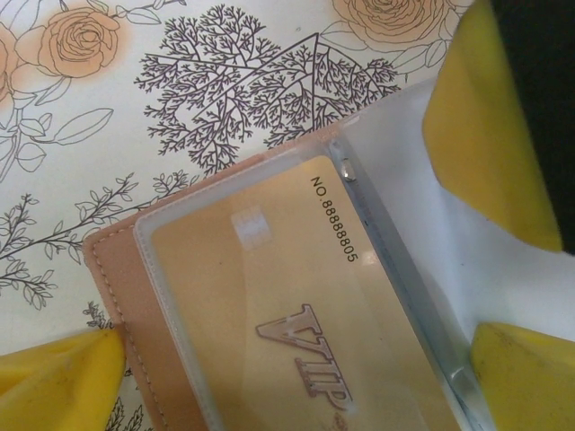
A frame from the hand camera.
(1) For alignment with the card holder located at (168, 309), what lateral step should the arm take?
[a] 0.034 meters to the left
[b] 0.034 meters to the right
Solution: a
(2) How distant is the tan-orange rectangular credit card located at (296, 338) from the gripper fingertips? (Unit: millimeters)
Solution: 5 millimeters.
